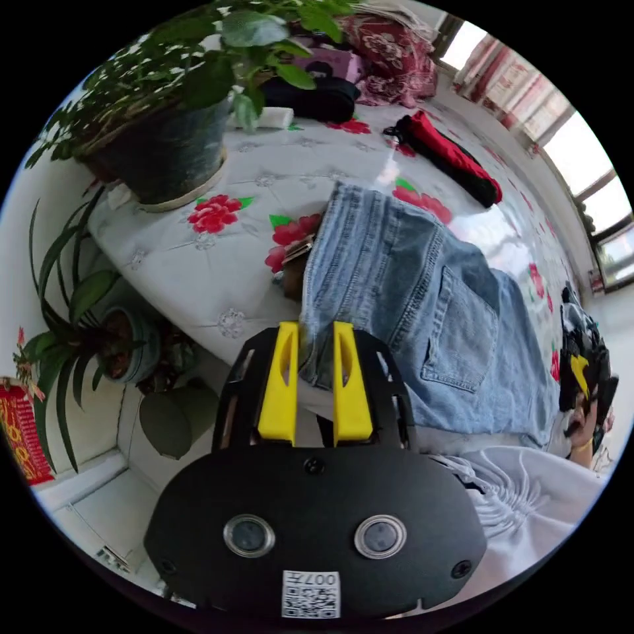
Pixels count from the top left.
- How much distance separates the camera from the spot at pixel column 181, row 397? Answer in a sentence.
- The camera sees the spot at pixel column 181, row 397 at a depth of 591 mm.
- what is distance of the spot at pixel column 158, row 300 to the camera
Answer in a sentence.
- The spot at pixel column 158, row 300 appears at a camera distance of 181 mm.
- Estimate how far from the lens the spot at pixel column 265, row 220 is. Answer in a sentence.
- The depth of the spot at pixel column 265, row 220 is 206 mm.
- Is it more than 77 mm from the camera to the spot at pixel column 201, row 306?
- yes
